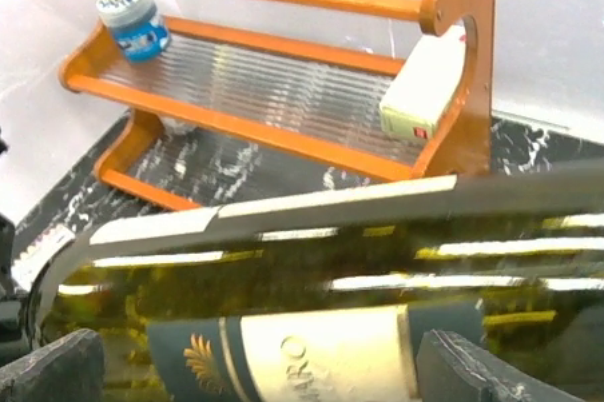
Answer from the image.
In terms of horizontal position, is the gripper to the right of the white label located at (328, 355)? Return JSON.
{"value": false}
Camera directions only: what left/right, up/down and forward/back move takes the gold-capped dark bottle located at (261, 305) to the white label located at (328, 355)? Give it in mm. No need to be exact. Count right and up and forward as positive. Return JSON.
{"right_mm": 19, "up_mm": -14, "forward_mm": -6}
